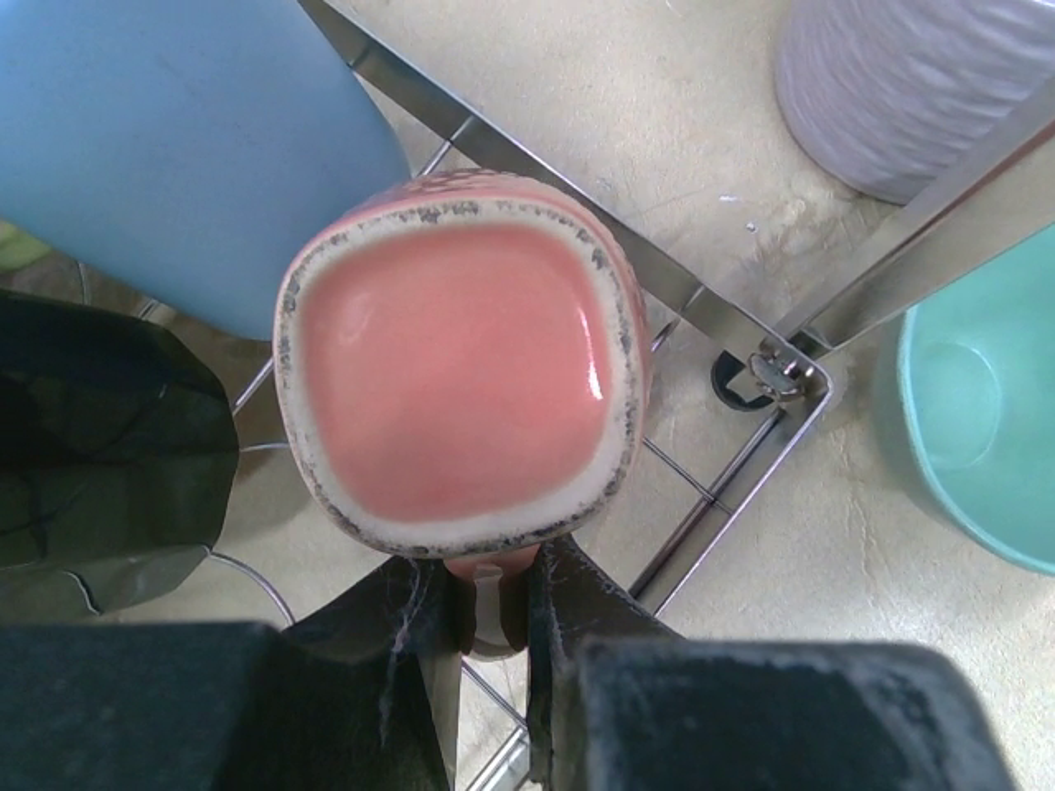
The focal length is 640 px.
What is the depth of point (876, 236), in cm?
10.5
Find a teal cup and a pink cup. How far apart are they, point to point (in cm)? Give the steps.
Teal cup: at (965, 369), depth ~ 20.9 cm
Pink cup: at (464, 371), depth ~ 7.9 cm
Offset across the image ~ 15.0 cm
Depth offset = 20.9 - 7.9 = 13.0 cm
Distance = sqrt(offset across the image**2 + depth offset**2) = sqrt(15.0**2 + 13.0**2) = 19.8 cm
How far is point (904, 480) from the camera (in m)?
0.191
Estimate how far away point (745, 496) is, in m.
0.140
